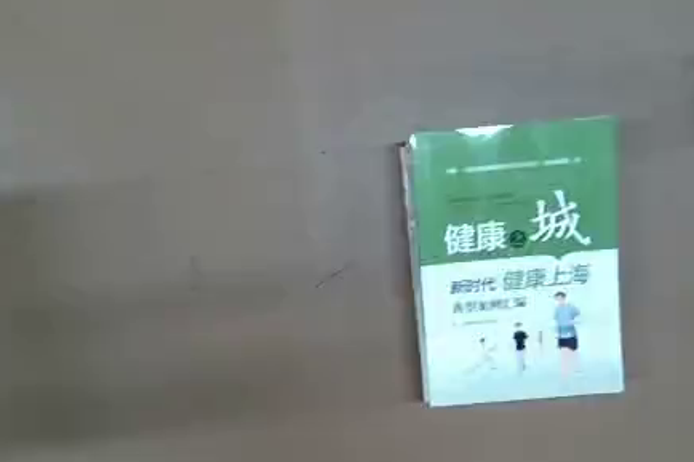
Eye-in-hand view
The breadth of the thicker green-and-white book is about 18.0 cm.
